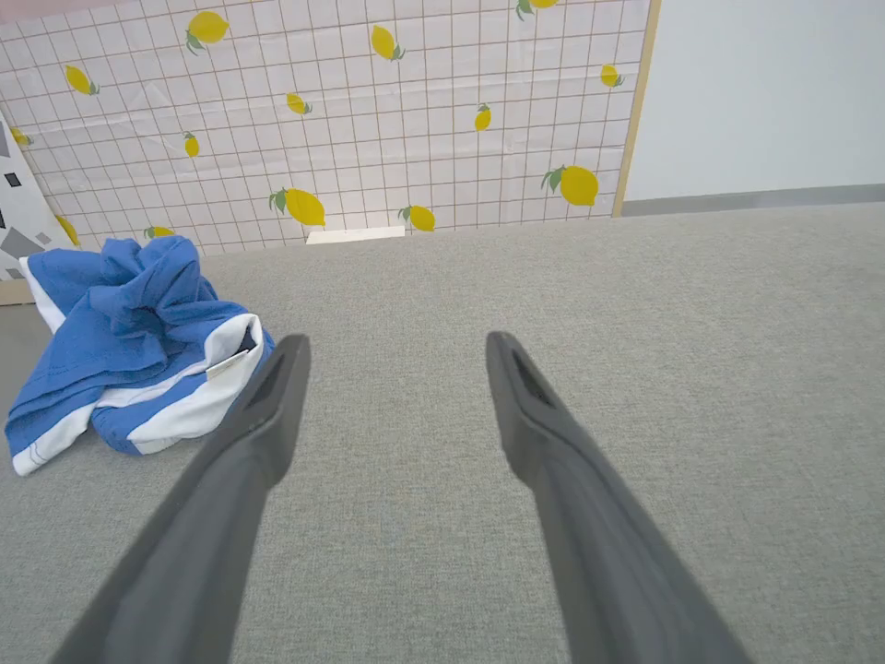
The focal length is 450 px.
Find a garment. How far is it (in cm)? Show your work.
Pixel: (131, 340)
Endpoints: (114, 239), (151, 453)
Apparent size = sqrt((151 - 114)^2 + (453 - 239)^2) = 217 px
Real size ≈ 14.6 cm
Depth = focal length * real size / apparent size = 450 * 14.6 / 217 = 30.3 cm
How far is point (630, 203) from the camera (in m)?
1.15
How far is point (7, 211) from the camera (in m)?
1.01
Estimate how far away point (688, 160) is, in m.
1.08
